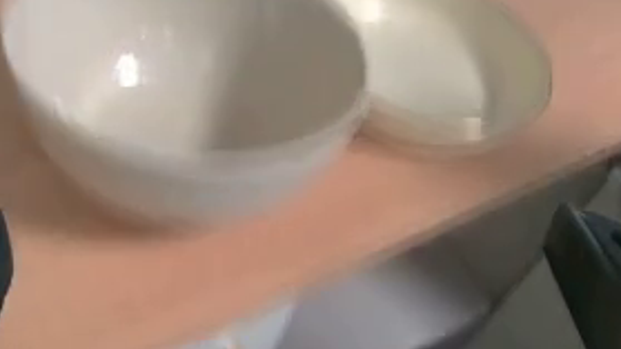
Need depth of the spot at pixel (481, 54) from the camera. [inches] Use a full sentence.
From the viewpoint of this photo, the spot at pixel (481, 54) is 15.7 in away.
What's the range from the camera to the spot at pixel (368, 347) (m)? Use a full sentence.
The estimated depth of the spot at pixel (368, 347) from the camera is 0.672 m.
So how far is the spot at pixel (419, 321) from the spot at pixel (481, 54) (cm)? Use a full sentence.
Measured point to point, the spot at pixel (419, 321) and the spot at pixel (481, 54) are 37.6 cm apart.
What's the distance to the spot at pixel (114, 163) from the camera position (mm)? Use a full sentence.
The spot at pixel (114, 163) sits 228 mm from the camera.
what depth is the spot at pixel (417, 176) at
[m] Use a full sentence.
Looking through the camera, the spot at pixel (417, 176) is about 0.314 m away.
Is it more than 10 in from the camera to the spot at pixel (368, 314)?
yes
